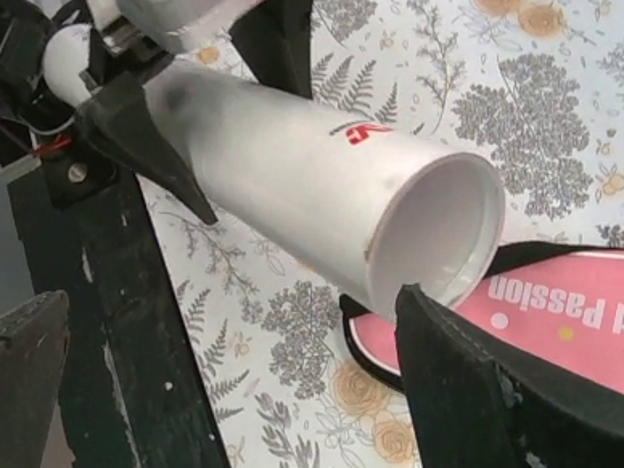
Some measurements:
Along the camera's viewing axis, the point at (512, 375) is 10 centimetres out.
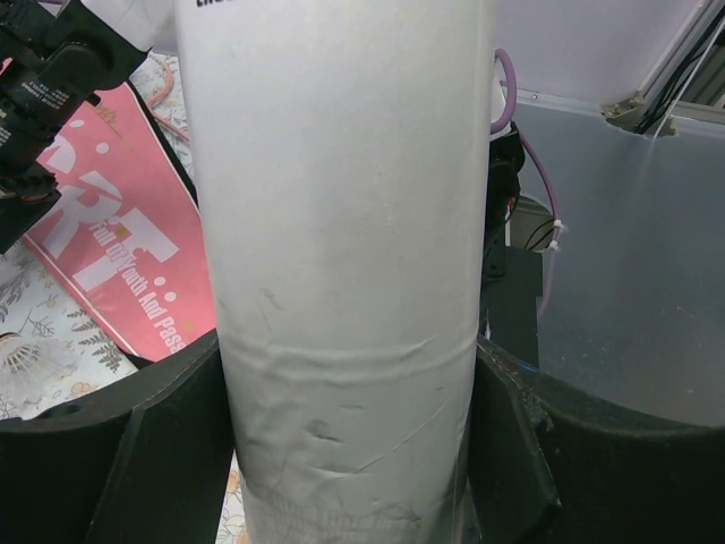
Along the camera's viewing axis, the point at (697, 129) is 70 centimetres out.
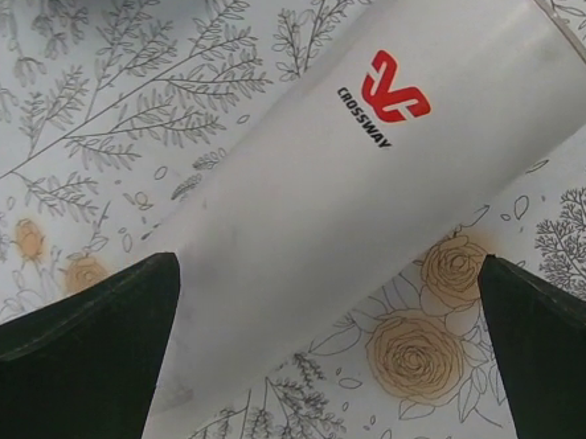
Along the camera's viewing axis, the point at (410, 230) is 14 centimetres out.
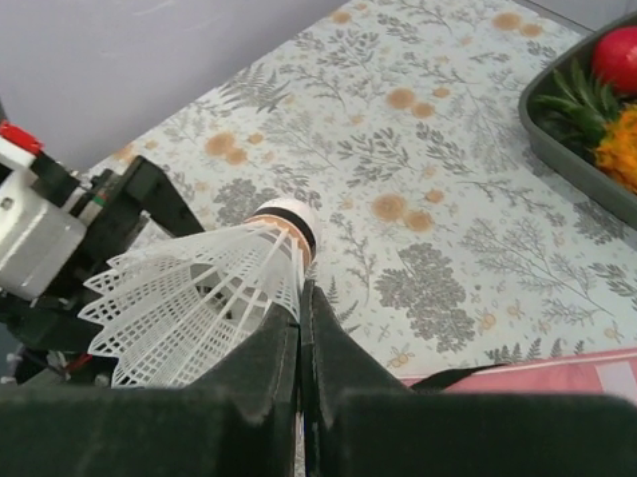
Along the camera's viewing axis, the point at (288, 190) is 68 centimetres out.
